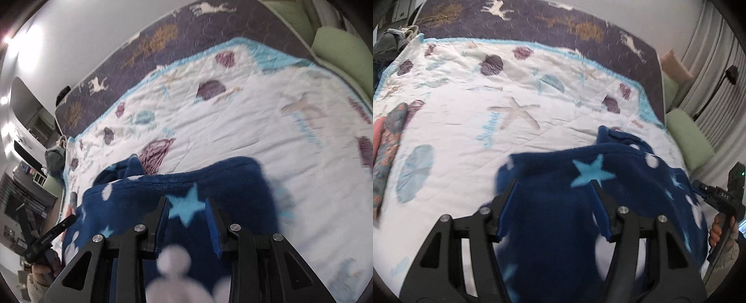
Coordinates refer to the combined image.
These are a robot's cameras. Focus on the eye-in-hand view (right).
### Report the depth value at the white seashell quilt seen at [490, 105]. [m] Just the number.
0.254

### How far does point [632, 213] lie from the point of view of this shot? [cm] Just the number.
7.0

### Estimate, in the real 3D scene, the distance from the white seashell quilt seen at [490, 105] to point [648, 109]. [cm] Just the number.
84.4

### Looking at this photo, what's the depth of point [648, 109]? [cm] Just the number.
71.1

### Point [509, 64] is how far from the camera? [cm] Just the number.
45.0

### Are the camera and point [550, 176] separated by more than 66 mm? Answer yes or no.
Yes.

